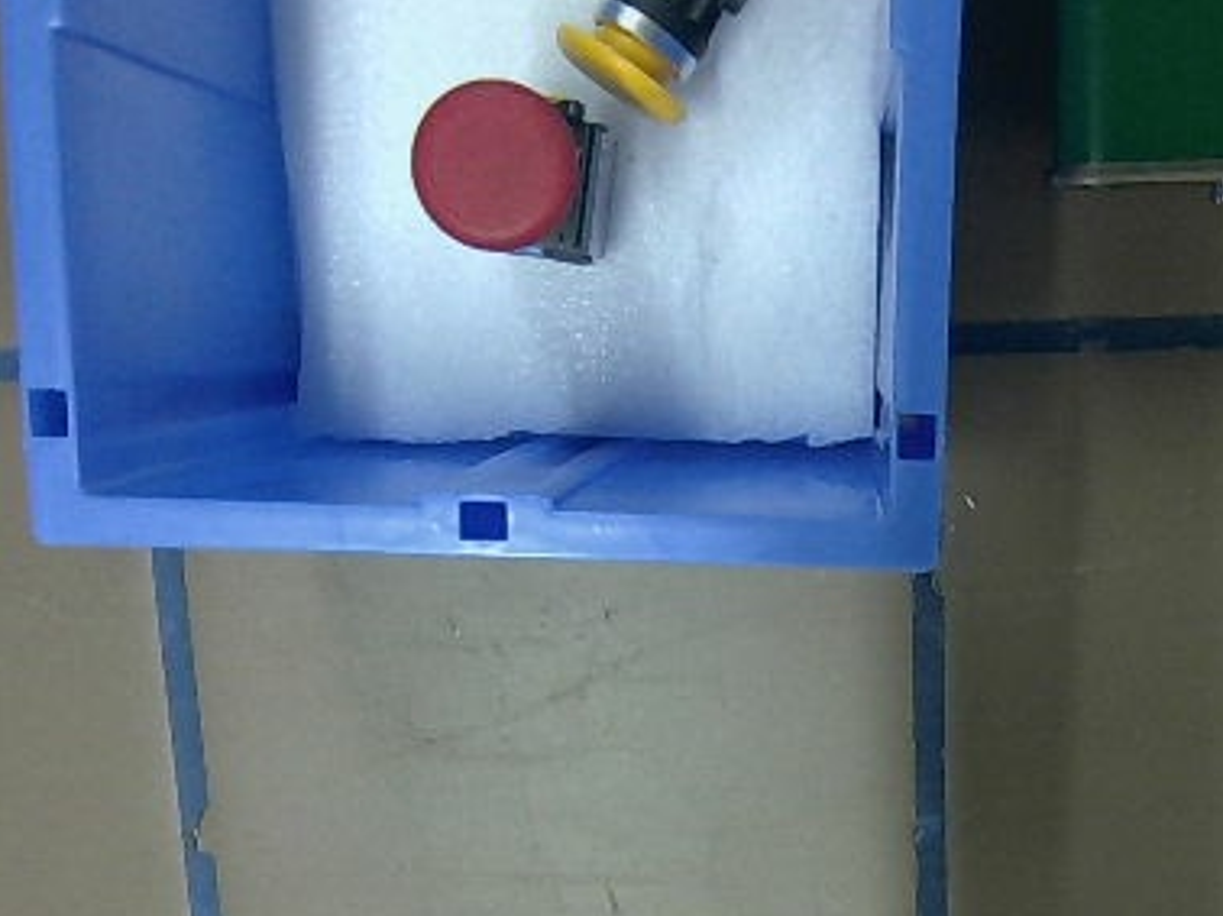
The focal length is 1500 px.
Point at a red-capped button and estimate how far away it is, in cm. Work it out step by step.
Location: (496, 163)
Edge pixels: (495, 82), (495, 250)
Size in pixels = 250 - 82 = 168 px
Real size ≈ 3.7 cm
Distance = focal length * real size / size in pixels = 1500 * 3.7 / 168 = 33.0 cm
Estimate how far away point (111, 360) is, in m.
0.34
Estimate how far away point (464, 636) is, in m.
0.48
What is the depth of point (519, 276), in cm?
42.1
